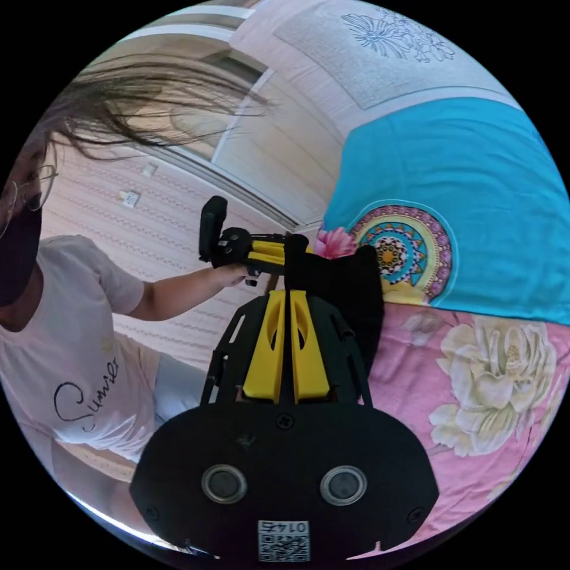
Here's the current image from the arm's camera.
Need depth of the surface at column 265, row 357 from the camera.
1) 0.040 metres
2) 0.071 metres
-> 2
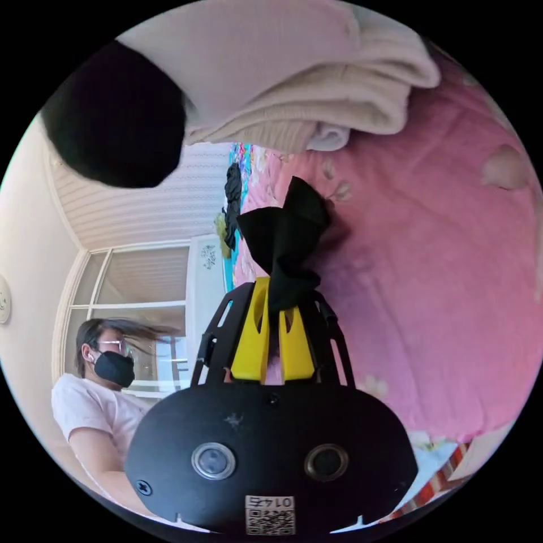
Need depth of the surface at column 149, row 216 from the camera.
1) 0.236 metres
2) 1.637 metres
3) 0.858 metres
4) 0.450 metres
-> 2
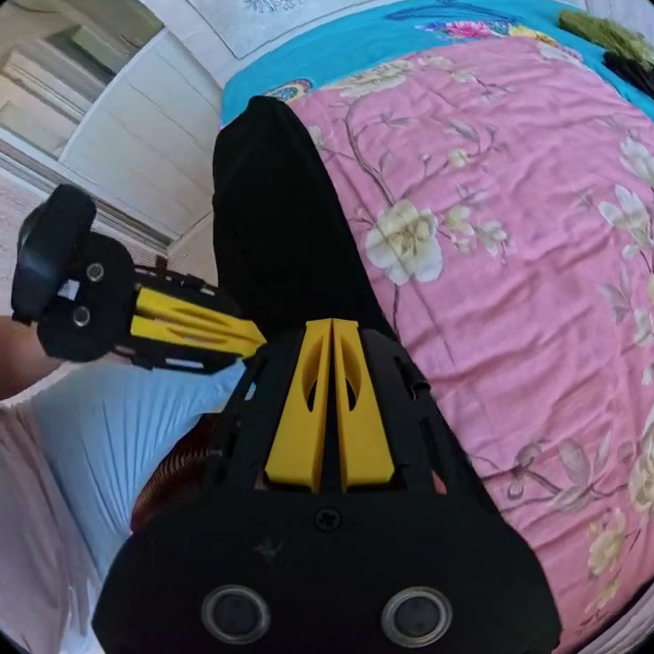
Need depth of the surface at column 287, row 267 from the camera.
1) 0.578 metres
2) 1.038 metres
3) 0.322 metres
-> 3
